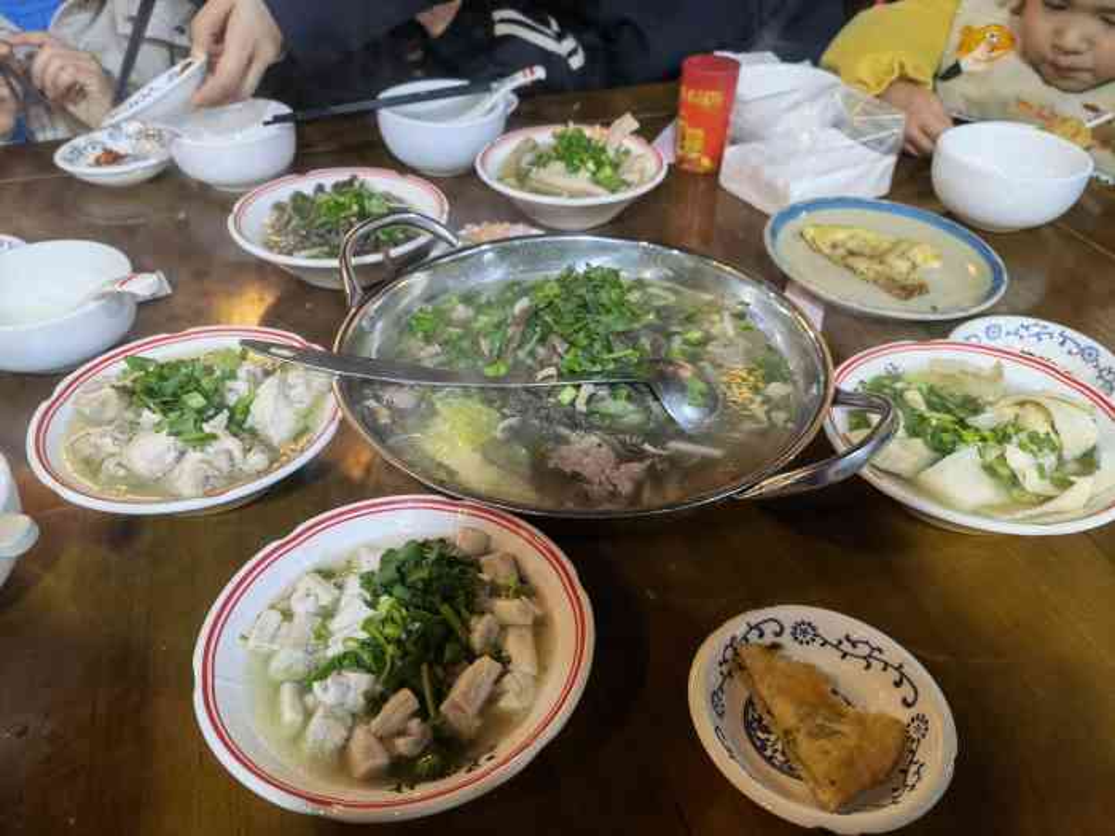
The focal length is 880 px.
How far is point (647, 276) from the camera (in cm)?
66.5
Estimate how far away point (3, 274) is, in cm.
73.8
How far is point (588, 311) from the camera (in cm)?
61.9
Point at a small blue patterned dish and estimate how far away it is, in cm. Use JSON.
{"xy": [856, 682], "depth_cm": 46.5}
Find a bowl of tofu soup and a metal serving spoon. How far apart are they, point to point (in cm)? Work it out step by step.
Bowl of tofu soup: pixel (394, 658), depth ≈ 45.2 cm
Metal serving spoon: pixel (413, 373), depth ≈ 52.7 cm
Gap in the image plane ≈ 15.0 cm
Depth gap = 52.7 − 45.2 = 7.5 cm
Straight-line distance = √(gap in the image plane² + depth gap²) = √(15.0² + 7.5²) = 16.8 cm
